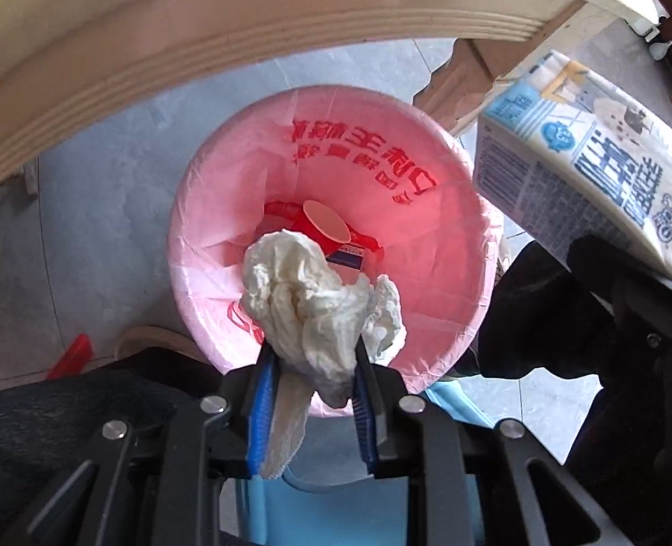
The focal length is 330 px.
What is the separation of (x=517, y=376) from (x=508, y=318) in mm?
83

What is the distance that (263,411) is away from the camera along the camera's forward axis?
82mm

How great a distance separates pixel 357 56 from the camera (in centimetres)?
52.7

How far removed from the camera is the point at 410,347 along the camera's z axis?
28.2 centimetres

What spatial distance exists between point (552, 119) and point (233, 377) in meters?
0.126

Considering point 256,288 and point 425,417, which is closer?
point 425,417

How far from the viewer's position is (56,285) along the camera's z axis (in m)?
0.427

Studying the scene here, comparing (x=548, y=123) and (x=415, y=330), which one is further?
(x=415, y=330)

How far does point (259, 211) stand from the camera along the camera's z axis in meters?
0.379

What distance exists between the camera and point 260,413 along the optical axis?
7.9 centimetres

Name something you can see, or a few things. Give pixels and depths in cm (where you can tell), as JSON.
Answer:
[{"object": "pink-lined trash bin", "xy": [423, 185], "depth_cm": 30.4}, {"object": "crumpled white tissue", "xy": [309, 303], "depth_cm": 9.6}, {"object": "carton", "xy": [600, 158]}]

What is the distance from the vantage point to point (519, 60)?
0.690ft

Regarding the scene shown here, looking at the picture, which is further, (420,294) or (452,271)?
(420,294)

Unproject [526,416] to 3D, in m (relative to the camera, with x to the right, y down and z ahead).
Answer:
(0.414, 0.311, 0.582)

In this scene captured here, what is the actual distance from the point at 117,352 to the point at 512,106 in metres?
0.523

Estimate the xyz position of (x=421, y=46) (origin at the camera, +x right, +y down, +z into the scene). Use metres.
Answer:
(0.186, -0.464, 0.553)

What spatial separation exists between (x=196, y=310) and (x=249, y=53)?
16.9 centimetres

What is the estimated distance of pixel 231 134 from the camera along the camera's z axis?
22.4 cm
